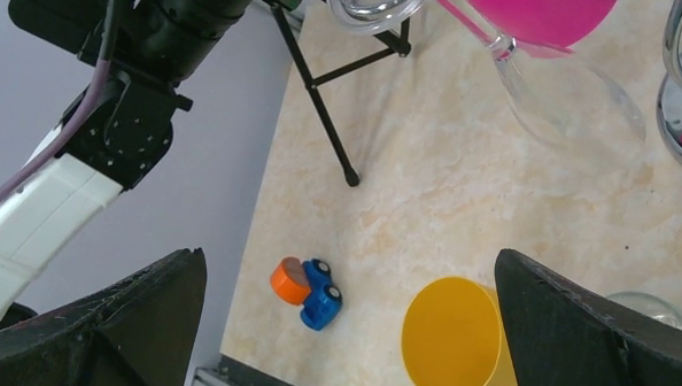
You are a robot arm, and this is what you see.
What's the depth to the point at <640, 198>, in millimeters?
About 415 mm from the camera.
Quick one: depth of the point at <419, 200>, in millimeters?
Roughly 619 mm.
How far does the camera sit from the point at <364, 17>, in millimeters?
Somewhere near 195 mm.
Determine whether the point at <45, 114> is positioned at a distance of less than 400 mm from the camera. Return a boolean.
false
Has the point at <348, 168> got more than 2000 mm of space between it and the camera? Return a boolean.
false
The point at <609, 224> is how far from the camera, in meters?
0.429 m.
